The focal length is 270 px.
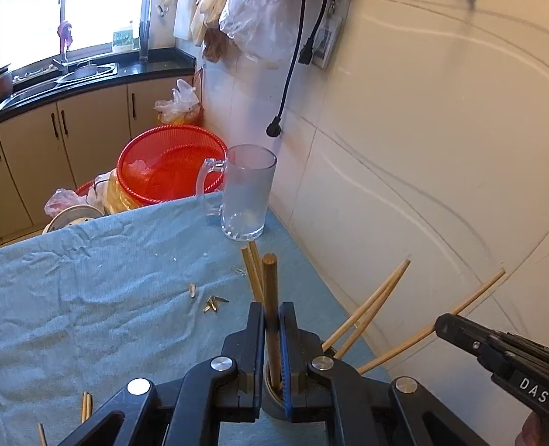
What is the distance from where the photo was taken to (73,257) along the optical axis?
36.7 centimetres

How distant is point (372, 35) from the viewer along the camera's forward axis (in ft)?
1.134

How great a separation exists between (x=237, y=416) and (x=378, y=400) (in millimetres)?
41

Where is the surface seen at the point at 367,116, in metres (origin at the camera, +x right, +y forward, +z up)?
(0.159, 0.418, 0.185)

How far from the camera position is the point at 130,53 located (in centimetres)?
126.6

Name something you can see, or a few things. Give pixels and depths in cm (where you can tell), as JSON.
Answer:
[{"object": "red basin", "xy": [169, 167], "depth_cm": 84.2}, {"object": "brown chopstick", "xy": [270, 286]}, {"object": "clear glass mug", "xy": [246, 191]}, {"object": "tiled wall", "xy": [450, 167], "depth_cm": 31.1}, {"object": "dark holder", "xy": [274, 403]}, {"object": "blue cloth", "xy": [78, 299], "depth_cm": 31.7}]

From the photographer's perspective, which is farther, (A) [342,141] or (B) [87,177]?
(B) [87,177]

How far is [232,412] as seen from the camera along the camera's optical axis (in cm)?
6.1

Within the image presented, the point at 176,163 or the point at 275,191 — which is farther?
the point at 176,163

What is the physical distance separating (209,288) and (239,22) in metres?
0.533

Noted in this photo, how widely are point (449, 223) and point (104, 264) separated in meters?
0.541

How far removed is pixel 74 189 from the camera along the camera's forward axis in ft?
3.881

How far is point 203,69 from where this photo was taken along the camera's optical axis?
3.361 ft

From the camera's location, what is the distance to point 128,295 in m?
0.346

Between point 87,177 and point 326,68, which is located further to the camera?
point 87,177

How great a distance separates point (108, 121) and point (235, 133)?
0.735 meters

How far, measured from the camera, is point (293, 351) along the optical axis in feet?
0.270

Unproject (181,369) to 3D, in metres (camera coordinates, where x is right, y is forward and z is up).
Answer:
(-0.119, 0.289, -0.185)
